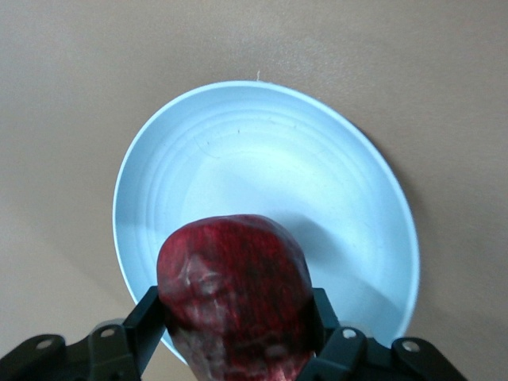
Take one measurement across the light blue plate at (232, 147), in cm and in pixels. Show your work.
Physical size ≈ 17.8 cm
Opposite edges: (117, 178), (414, 229)
Size in the image = √((414 - 117)² + (229 - 178)²) = 301 px
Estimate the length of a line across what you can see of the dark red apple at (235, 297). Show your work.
Physical size ≈ 6.6 cm
Opposite edges: (160, 298), (311, 297)
Size in the image = √((311 - 160)² + (298 - 297)²) = 151 px
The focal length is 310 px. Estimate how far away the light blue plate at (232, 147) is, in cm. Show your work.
Distance = focal length · physical size / size in the image = 310 · 17.8 / 301 = 18.3 cm
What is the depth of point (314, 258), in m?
0.185
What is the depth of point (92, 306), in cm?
28.5
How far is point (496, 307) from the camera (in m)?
0.155
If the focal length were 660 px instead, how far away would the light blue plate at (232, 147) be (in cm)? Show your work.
Distance = focal length · physical size / size in the image = 660 · 17.8 / 301 = 39.0 cm
